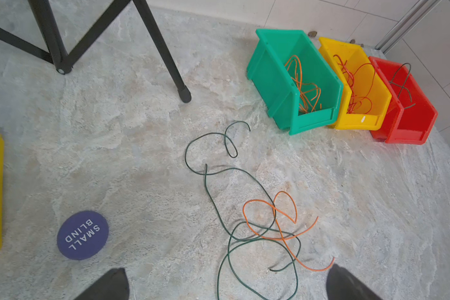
From the camera's view, which side of the gripper is the purple disc not on, left or right?
(A) left
(B) right
Answer: B
Which edge of the photo, left or right, is the purple disc nearer to?
(A) right
(B) left
Answer: B
